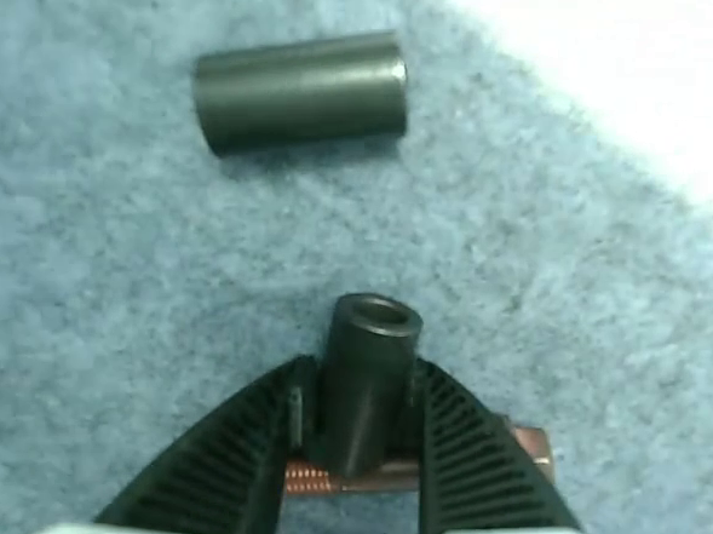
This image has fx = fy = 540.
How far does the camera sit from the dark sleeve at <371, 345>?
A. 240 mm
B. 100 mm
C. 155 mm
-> B
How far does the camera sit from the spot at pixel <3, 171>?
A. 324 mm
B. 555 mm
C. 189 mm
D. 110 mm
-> D
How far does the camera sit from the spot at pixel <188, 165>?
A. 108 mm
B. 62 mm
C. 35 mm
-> A
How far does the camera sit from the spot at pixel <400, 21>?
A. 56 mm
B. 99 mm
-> B
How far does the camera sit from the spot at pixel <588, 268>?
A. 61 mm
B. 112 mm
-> B
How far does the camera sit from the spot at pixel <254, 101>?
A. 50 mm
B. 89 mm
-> B
